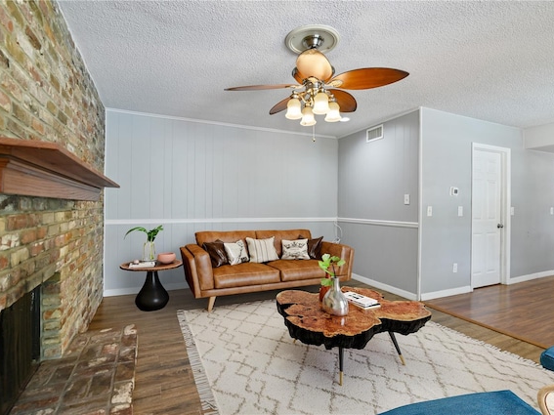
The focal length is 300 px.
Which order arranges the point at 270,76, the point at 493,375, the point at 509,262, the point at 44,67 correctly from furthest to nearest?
the point at 509,262, the point at 270,76, the point at 493,375, the point at 44,67

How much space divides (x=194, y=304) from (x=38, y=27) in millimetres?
2931

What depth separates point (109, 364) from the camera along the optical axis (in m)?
1.77

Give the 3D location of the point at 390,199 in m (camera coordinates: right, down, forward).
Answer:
(1.62, -0.11, 4.17)

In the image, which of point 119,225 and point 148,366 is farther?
point 119,225

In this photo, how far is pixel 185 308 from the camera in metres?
3.45

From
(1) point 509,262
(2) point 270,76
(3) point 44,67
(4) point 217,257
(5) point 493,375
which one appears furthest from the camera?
(1) point 509,262

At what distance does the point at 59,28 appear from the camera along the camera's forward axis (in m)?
1.90

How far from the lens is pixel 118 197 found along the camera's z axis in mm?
4024

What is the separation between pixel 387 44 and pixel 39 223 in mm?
2555

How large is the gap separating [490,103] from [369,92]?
62.2 inches

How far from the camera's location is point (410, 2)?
5.87 feet

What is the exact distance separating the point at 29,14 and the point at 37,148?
979 millimetres

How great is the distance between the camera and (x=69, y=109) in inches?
85.2

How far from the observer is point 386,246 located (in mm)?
4198

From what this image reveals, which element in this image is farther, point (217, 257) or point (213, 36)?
point (217, 257)

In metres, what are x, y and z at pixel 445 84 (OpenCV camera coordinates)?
(1.72, -1.26, 2.96)

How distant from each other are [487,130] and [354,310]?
3.77 m

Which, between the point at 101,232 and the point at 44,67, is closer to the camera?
the point at 44,67

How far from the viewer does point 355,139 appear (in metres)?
4.90

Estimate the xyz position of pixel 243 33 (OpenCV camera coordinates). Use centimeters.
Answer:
(-24, -126, 215)

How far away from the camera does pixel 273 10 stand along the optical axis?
1.89 meters

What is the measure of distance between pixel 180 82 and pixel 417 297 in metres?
3.72
